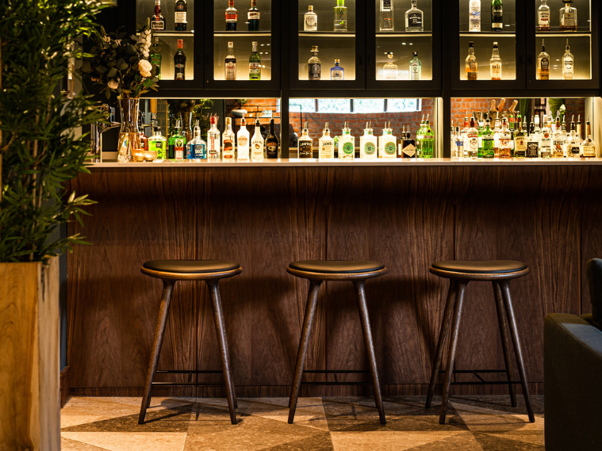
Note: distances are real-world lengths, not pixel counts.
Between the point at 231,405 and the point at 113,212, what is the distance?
39.6 inches

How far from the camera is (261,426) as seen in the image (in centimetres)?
241

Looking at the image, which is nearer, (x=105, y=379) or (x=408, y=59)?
(x=105, y=379)

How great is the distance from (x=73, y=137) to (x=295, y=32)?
2.97 metres

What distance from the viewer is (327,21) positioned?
420 centimetres

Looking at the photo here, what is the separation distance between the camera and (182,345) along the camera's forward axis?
9.05 feet

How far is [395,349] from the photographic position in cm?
275

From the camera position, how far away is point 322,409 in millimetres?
2602

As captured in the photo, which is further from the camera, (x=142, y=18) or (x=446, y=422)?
(x=142, y=18)

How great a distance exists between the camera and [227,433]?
2352mm

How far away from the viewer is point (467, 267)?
2.34m

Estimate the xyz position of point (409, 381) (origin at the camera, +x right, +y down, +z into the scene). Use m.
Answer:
(0.49, 0.71, 2.75)

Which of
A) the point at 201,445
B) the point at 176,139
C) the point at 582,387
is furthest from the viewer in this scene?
the point at 176,139

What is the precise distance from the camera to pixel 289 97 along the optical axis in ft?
13.5

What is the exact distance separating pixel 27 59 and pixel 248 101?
10.2 ft

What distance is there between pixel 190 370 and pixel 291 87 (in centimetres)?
214

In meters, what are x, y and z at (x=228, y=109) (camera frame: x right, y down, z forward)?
(-0.52, -0.83, 4.39)

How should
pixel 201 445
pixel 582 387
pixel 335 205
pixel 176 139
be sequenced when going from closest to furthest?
pixel 582 387 → pixel 201 445 → pixel 335 205 → pixel 176 139

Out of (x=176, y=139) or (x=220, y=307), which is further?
(x=176, y=139)

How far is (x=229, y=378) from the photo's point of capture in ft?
7.91

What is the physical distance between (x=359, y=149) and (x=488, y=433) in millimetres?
2519

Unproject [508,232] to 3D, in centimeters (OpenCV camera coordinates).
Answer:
(94, 3, 275)

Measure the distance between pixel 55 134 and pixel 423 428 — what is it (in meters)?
1.75
